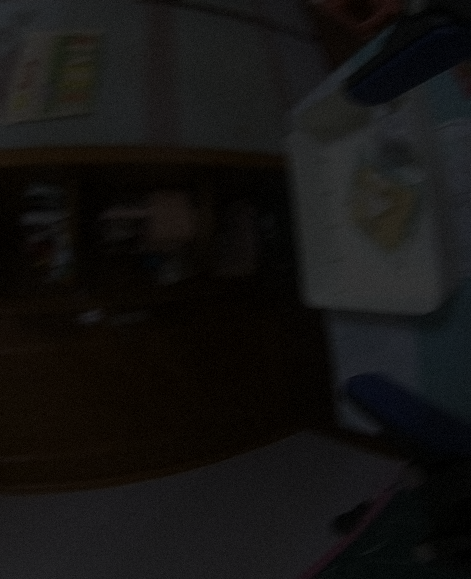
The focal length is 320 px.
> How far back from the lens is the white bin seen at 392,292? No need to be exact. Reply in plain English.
The camera is 0.45 m from the white bin seen at 392,292.
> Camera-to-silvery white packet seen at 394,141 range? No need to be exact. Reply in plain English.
Looks like 0.34 m.
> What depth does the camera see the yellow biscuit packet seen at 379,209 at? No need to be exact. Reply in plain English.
The yellow biscuit packet seen at 379,209 sits about 0.41 m away.
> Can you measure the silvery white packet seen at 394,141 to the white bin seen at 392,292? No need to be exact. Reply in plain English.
Approximately 0.22 m.
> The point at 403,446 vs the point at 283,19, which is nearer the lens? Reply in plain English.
It looks like the point at 403,446 is nearer.
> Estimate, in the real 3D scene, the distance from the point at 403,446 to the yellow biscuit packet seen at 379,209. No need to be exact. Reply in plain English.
Somewhere around 0.40 m.
